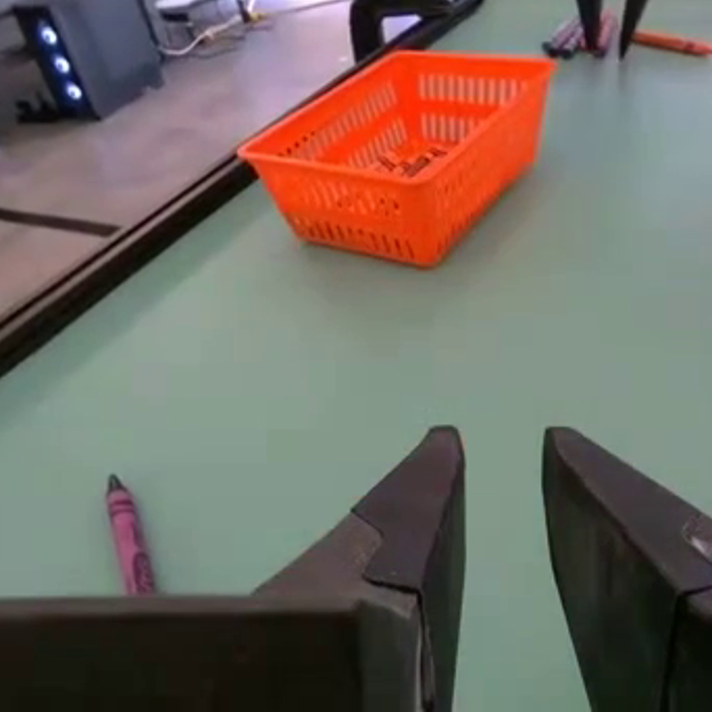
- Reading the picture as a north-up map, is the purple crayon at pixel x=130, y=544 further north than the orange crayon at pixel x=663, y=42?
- No.
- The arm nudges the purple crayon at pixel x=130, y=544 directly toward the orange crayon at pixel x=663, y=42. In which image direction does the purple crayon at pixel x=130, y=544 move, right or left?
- Right.
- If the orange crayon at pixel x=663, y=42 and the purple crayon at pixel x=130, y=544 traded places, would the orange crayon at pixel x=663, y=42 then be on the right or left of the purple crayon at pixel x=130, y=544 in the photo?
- Left.
